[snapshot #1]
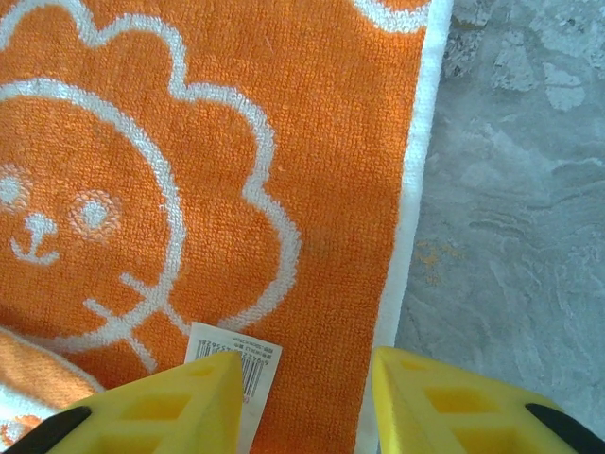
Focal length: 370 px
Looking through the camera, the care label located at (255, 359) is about 4.8 inches away.
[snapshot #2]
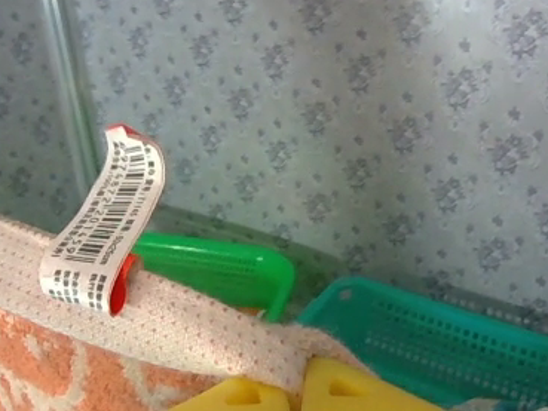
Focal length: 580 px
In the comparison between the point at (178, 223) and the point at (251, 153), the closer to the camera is the point at (251, 153).
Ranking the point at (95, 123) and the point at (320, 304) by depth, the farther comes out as the point at (95, 123).
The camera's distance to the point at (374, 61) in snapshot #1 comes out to 4.7 inches.
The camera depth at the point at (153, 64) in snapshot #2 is 32.7 inches.
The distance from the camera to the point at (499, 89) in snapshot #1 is 4.8 inches.
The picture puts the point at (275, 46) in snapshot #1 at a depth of 4.9 inches.
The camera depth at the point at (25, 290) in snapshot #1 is 5.2 inches.
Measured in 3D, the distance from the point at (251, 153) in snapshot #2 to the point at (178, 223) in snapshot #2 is 8.8 inches.
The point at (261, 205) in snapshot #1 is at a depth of 4.8 inches.
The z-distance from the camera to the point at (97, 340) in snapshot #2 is 3.8 inches.
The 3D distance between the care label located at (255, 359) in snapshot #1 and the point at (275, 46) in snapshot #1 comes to 4.1 inches.
